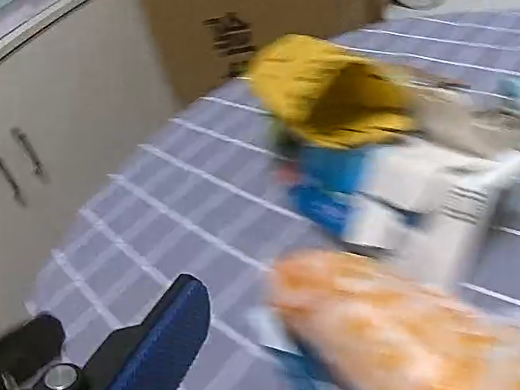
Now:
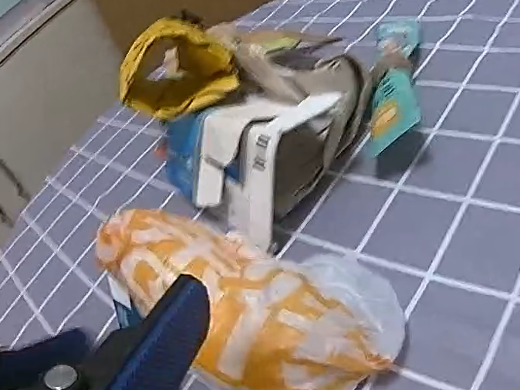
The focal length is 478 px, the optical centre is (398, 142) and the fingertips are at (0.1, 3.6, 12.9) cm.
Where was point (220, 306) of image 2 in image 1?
[457, 360]
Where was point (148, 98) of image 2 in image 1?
[301, 121]
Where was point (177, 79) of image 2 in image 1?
[331, 106]
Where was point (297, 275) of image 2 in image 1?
out of view
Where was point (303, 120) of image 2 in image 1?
[513, 179]
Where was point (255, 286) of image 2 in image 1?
[495, 344]
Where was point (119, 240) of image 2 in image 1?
[320, 286]
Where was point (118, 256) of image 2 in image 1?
[312, 301]
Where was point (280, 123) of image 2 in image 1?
[488, 180]
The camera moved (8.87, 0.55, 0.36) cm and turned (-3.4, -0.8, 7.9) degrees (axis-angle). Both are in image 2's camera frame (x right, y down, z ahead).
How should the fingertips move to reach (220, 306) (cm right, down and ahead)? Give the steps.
Same point in image 1: (457, 360)
Lens distortion: too large to triangulate
Depth: about 14.2 cm
Right of the camera: about -5.8 cm
Down from the camera: about 5.3 cm
Offset = (right, down, depth) - fingertips = (-5.8, 5.3, 14.2) - (0.1, 3.6, 12.9) = (-5.9, 1.7, 1.3) cm
Is that point where the fingertips would close? no
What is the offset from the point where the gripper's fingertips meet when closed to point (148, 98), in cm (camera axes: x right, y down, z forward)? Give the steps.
Same point in image 1: (301, 121)
Lens distortion: too large to triangulate
Depth: about 22.2 cm
Right of the camera: about -12.9 cm
Down from the camera: about -2.3 cm
Offset = (right, down, depth) - fingertips = (-12.9, -2.3, 22.2) - (0.1, 3.6, 12.9) = (-13.0, -5.9, 9.3) cm
Is that point where the fingertips would close? no
